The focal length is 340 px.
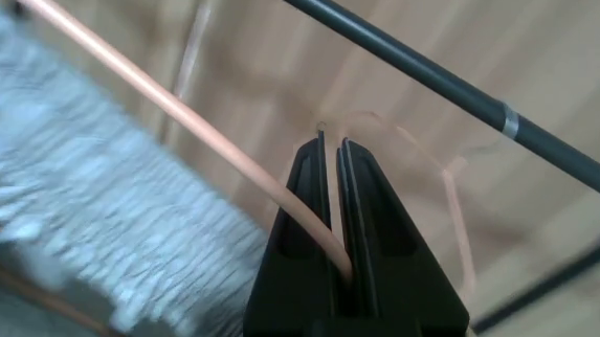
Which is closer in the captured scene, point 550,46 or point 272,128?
point 550,46

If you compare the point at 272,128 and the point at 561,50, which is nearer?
the point at 561,50

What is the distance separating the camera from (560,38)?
42.4 cm

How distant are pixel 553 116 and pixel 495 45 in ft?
0.471

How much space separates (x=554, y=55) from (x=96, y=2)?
2.248 feet

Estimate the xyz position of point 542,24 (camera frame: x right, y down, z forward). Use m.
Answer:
(0.314, -0.186, 0.421)

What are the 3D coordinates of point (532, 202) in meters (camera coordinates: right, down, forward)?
(0.405, 0.059, 0.571)

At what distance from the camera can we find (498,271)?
673mm

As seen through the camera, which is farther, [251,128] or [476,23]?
[251,128]

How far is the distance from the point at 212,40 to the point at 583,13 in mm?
511

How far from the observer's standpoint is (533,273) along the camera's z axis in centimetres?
65.9

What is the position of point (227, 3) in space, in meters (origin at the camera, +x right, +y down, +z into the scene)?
(-0.107, -0.245, 0.501)

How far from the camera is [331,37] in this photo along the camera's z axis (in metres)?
0.494

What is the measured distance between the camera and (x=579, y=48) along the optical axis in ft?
1.396

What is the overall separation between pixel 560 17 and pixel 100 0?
0.665 metres

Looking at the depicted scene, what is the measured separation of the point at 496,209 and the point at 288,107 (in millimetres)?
415

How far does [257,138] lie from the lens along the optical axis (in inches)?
24.50

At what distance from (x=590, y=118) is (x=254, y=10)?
20.26 inches

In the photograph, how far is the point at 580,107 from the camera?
46.3 cm

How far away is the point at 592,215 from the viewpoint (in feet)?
1.831

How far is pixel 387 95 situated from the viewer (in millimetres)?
528
